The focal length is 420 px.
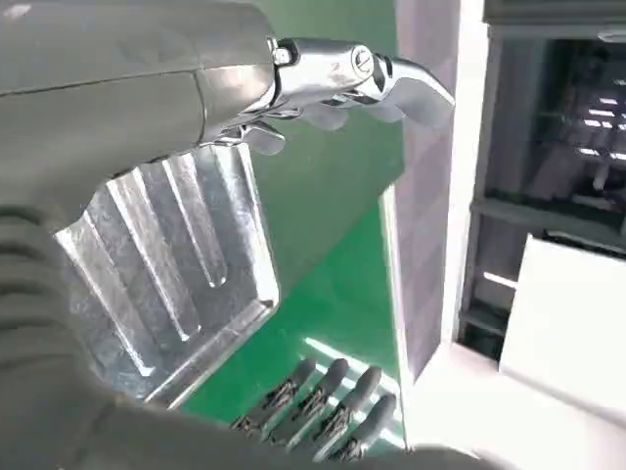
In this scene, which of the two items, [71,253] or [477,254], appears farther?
[477,254]

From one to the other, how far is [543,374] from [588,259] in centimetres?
76.8

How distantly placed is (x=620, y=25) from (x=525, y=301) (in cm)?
131.9

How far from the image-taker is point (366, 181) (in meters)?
0.637

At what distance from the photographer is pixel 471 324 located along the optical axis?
2772 mm

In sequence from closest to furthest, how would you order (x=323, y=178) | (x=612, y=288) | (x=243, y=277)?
(x=243, y=277), (x=323, y=178), (x=612, y=288)

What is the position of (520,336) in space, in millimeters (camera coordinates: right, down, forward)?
(1156, 567, 2418)

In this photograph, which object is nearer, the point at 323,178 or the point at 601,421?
the point at 323,178

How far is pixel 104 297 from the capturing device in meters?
0.273

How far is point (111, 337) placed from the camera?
0.285 m

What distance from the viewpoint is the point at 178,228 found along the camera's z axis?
31.0cm

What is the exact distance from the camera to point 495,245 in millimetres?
2594

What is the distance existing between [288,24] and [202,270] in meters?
0.252

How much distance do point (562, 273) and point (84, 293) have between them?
7.665 feet

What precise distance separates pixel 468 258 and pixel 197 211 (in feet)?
8.430

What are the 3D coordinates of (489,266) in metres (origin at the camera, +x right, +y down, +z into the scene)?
(1.089, 0.198, 2.681)

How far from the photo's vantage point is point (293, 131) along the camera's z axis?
18.34 inches

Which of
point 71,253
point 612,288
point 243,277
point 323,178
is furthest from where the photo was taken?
point 612,288

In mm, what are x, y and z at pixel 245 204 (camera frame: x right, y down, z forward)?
(-57, -26, 349)

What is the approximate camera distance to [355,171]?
601mm

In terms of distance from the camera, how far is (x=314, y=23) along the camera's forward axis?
1.441 ft

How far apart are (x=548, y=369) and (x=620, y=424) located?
417 mm

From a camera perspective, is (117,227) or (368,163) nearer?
(117,227)
